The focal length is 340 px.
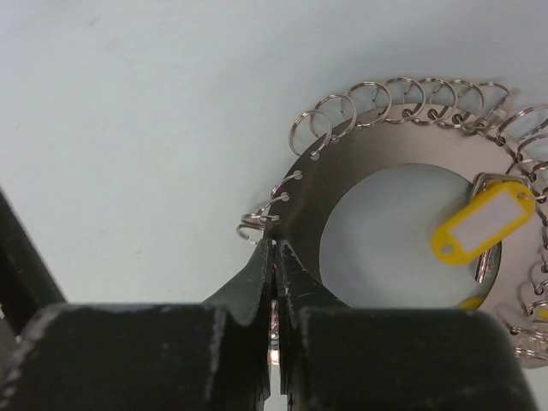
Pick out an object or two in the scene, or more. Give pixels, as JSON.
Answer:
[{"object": "keyring", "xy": [312, 206]}]

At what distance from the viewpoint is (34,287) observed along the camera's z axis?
0.20 metres

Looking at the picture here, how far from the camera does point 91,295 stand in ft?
0.64

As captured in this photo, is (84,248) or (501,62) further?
(84,248)

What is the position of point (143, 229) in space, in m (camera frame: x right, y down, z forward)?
(-0.074, 0.012, 0.184)

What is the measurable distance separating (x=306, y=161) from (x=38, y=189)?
0.15 meters

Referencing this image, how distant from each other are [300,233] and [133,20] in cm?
13.3

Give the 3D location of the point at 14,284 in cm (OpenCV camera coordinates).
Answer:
(-16.4, 4.8, 20.5)

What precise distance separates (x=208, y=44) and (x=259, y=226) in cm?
9.3

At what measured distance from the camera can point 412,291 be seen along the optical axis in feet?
0.57

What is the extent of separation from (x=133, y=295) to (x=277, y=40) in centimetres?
15.9

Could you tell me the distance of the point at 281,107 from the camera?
6.44 inches

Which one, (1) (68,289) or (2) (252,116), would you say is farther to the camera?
(1) (68,289)

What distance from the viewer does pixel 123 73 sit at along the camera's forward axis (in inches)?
6.60

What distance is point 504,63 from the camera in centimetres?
15.1

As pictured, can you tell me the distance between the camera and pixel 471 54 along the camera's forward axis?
0.15 m

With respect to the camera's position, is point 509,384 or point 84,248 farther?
point 84,248

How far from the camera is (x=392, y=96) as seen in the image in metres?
0.16
